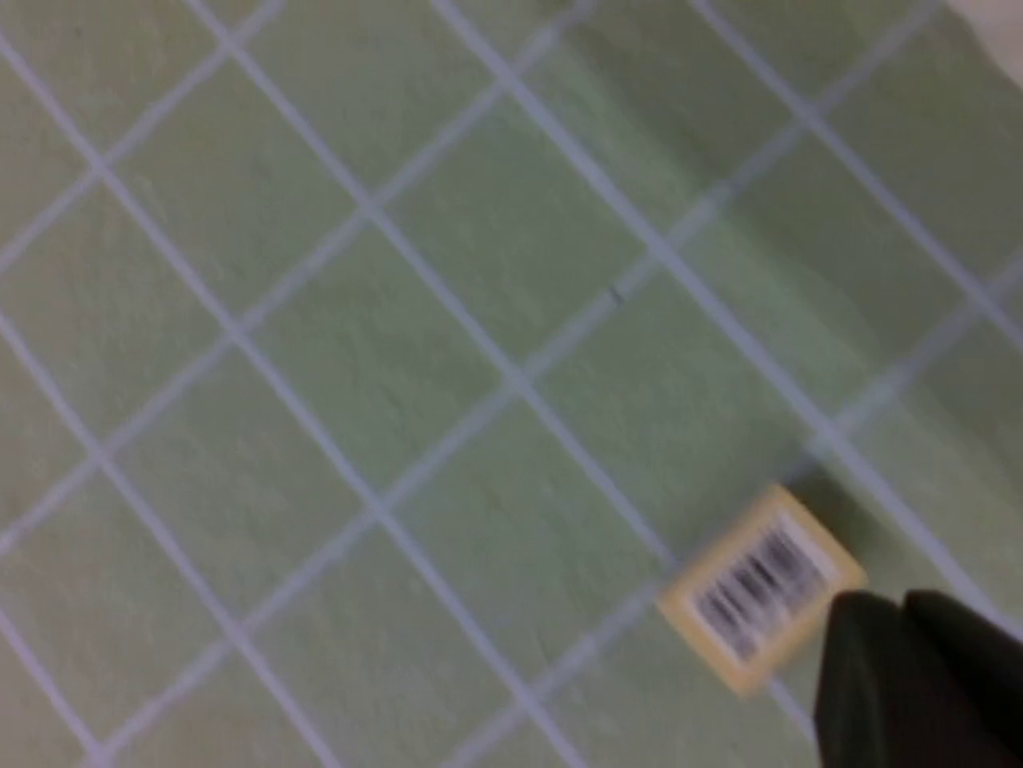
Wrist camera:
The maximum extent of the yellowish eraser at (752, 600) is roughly 37mm.
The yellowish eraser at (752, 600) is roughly 26mm across.
